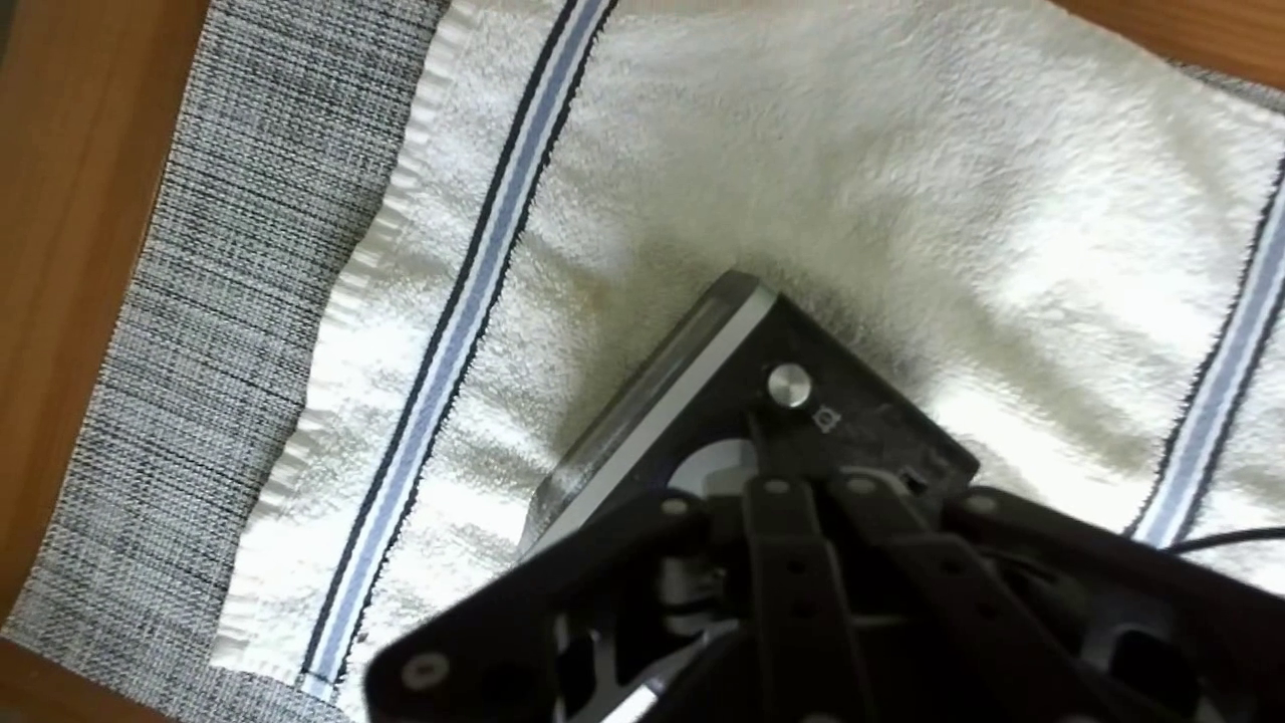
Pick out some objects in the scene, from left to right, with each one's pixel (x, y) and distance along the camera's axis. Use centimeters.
1. gray woven placemat: [287, 140]; 26.4 cm
2. white striped towel: [1064, 244]; 22.4 cm

